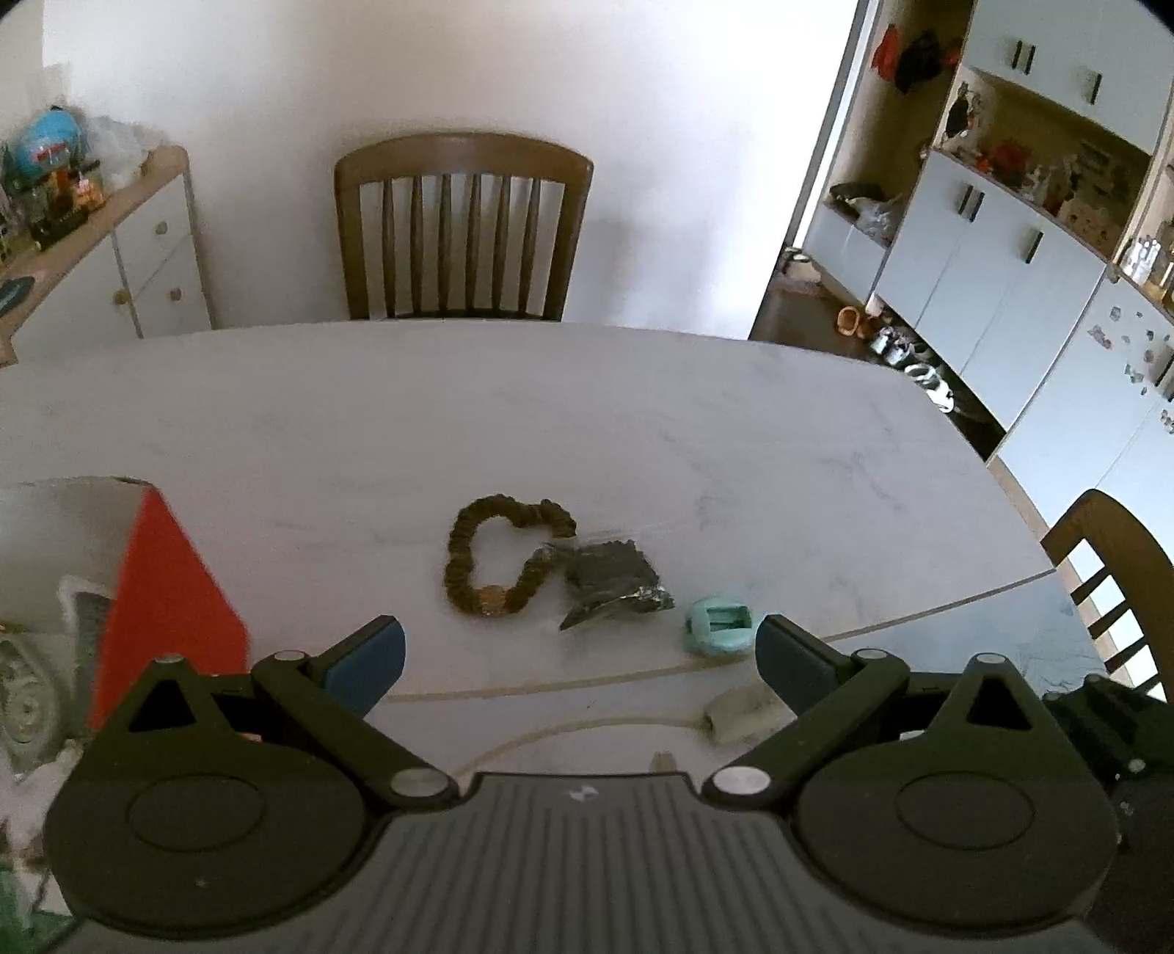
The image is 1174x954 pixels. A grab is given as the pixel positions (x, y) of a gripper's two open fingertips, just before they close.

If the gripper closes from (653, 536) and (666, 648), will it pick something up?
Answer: No

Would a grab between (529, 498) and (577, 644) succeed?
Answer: Yes

